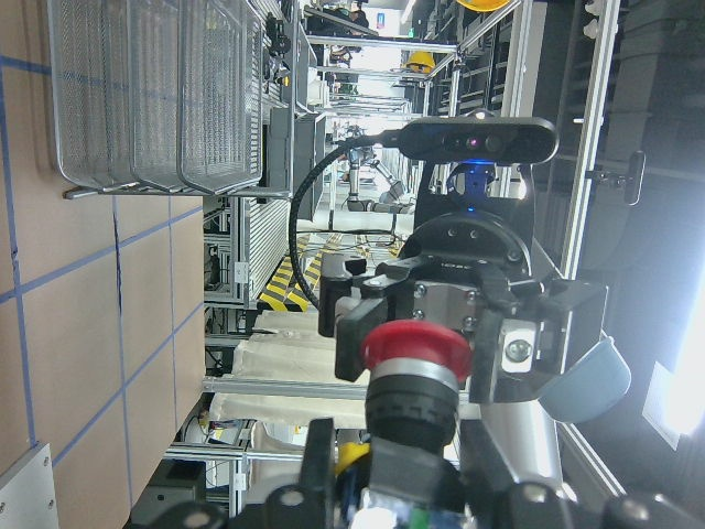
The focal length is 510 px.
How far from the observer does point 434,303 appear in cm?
22.9

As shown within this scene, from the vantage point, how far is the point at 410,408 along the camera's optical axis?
6.24 inches

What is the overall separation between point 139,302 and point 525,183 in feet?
2.574

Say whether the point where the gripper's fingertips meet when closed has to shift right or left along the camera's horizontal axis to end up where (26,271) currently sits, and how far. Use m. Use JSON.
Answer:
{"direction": "left", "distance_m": 0.380}

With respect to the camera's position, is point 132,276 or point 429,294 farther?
point 132,276

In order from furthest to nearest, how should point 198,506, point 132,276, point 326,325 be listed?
point 132,276
point 326,325
point 198,506

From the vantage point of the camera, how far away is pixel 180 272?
111.6cm

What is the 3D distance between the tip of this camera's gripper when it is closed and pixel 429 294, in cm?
8.4

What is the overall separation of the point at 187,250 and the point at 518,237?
100.6 cm

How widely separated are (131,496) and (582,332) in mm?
947

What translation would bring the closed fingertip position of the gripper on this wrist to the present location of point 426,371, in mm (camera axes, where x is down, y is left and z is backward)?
(-23, -11, -7)

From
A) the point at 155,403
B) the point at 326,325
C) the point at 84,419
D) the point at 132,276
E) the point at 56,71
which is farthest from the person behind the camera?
the point at 155,403

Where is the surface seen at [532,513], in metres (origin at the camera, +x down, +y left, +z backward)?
(0.054, -0.039, -0.112)

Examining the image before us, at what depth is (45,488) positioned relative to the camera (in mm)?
623

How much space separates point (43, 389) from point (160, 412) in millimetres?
453

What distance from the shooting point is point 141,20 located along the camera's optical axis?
63.1 centimetres

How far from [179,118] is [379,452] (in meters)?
0.579

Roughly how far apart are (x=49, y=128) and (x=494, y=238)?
557mm

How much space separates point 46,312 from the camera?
61.3cm

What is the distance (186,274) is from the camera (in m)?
1.162

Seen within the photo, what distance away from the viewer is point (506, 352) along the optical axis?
7.55 inches

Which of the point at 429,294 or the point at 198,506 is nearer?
the point at 198,506

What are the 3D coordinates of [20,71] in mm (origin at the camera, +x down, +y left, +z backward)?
(-206, 352, -534)

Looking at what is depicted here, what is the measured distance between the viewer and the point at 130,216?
2.755 ft

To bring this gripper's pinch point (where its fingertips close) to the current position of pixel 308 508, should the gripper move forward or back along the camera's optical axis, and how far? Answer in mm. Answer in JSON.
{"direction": "back", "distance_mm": 48}

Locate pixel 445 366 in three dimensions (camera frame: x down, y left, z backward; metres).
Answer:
(0.035, -0.031, -0.178)

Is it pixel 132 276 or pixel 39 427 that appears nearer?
pixel 39 427
